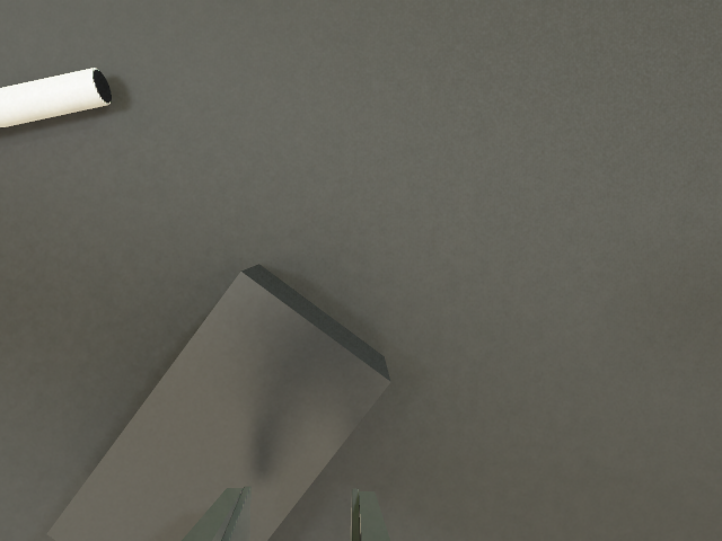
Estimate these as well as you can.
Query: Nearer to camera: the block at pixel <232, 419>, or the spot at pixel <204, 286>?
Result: That would be the block at pixel <232, 419>.
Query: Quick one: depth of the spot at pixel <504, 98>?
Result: Approximately 151 millimetres.
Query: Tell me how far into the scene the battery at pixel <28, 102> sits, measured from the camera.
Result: Its depth is about 138 millimetres.
